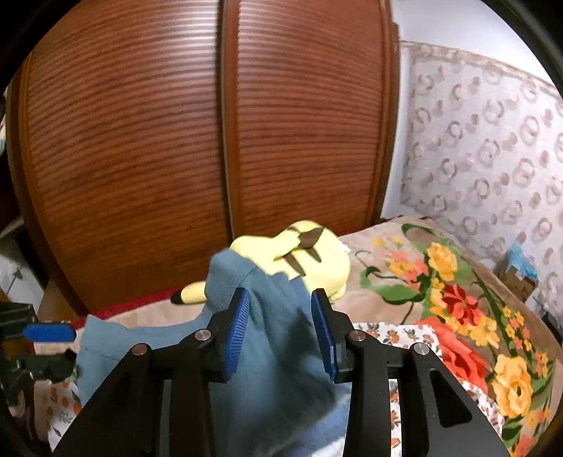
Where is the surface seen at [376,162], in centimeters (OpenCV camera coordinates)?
(55.2, -42.6, 113.2)

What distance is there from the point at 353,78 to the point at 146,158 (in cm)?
90.1

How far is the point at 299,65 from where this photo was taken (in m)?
0.648

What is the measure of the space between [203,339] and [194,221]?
79.2cm

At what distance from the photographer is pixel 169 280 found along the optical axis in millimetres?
867

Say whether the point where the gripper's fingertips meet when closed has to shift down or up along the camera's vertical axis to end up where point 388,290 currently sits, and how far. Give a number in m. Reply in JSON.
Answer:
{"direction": "down", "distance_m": 0.145}

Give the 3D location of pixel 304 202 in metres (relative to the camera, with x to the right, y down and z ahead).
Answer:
(0.117, -0.161, 1.010)

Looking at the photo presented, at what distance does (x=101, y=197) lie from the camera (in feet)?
1.854

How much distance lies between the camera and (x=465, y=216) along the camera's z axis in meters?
1.193

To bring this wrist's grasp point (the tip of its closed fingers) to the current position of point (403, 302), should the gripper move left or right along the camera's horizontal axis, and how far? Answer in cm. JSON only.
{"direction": "right", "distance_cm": 41.4}

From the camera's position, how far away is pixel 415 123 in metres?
1.302

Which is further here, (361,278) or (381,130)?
(381,130)

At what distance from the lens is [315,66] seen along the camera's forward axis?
0.674 metres

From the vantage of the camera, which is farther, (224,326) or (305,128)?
(305,128)

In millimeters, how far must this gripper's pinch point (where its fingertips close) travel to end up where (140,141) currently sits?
706

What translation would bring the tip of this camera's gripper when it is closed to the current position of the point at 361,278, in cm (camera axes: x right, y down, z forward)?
(27.8, 10.4, 58.5)

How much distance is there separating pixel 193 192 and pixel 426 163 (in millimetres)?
1604

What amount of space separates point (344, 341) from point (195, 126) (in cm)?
75.2

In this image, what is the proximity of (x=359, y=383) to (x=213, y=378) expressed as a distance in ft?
0.163

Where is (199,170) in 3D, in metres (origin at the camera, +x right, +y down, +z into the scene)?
(-0.280, -0.233, 0.719)

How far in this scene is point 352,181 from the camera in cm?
110.5

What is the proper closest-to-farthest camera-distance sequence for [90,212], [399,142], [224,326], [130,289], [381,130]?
1. [224,326]
2. [90,212]
3. [130,289]
4. [381,130]
5. [399,142]

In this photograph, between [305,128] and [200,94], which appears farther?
[305,128]

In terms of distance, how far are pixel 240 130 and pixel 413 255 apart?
2.784 feet

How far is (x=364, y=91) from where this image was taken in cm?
83.3

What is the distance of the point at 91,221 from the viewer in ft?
1.891

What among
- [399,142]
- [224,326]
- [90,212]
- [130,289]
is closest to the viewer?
[224,326]
